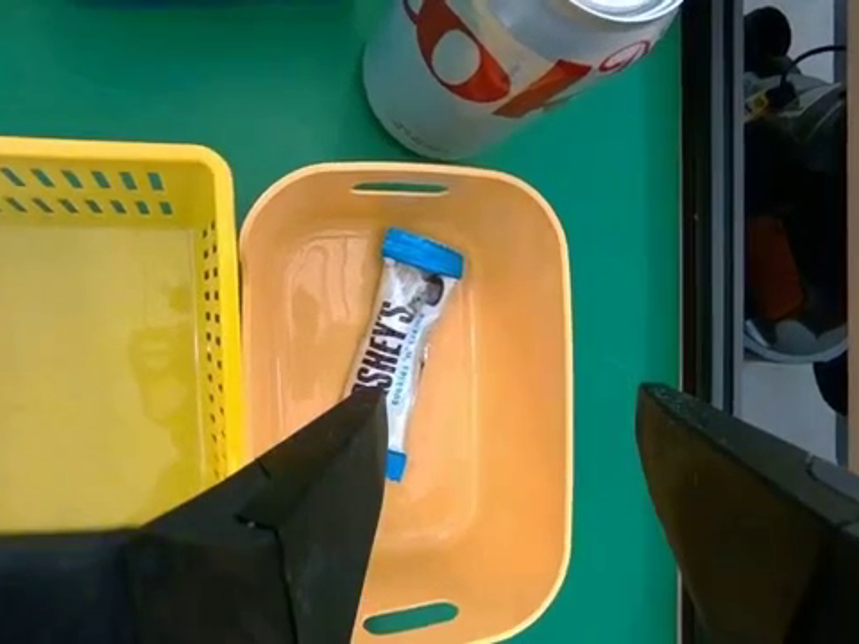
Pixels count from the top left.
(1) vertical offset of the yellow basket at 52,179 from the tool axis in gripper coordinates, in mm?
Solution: 36 mm up
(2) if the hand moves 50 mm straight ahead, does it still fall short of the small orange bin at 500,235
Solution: yes
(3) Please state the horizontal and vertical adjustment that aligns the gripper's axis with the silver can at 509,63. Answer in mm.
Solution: 4 mm right, 65 mm up
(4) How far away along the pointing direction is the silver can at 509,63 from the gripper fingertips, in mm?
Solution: 62 mm
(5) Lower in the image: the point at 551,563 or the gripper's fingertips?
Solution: the point at 551,563
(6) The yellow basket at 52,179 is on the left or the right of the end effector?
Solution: left
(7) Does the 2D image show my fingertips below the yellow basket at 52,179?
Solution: yes
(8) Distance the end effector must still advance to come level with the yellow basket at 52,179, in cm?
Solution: 6.9 cm
